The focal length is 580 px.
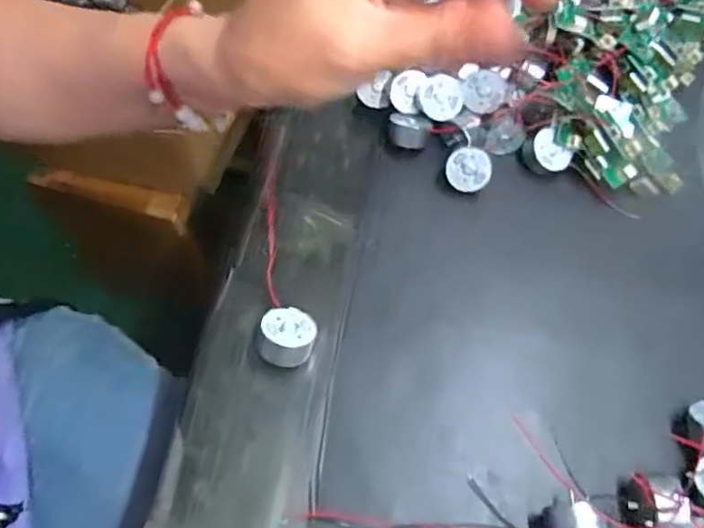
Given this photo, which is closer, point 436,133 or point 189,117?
point 189,117

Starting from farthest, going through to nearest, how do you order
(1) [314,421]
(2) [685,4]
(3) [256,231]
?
(2) [685,4], (3) [256,231], (1) [314,421]

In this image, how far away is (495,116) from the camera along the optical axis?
1.002 ft

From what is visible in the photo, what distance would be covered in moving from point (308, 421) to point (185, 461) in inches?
2.03

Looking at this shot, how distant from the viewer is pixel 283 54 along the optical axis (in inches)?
7.65

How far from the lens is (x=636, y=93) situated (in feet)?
1.011

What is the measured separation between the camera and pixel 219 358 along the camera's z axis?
26.6cm

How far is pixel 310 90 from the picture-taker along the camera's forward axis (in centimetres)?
20.2

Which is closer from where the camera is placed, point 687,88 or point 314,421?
point 314,421

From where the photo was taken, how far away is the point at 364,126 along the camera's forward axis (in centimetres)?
32.6

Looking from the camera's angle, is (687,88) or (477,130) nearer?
(477,130)

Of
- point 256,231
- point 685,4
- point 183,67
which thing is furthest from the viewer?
point 685,4

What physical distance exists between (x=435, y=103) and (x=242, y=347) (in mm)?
160

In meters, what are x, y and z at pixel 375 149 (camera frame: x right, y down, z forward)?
(0.014, -0.065, 0.321)

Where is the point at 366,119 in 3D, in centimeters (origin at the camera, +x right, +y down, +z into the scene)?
(0.9, -8.3, 32.6)

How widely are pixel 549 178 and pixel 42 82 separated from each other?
0.264m

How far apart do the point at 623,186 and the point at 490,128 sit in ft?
0.259

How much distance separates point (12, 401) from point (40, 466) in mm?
58

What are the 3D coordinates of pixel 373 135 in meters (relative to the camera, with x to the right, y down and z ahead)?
(0.013, -0.074, 0.323)

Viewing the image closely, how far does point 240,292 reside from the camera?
28.3cm

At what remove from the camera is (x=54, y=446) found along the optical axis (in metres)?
0.361

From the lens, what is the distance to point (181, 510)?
0.238 metres

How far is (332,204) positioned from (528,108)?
0.389 ft
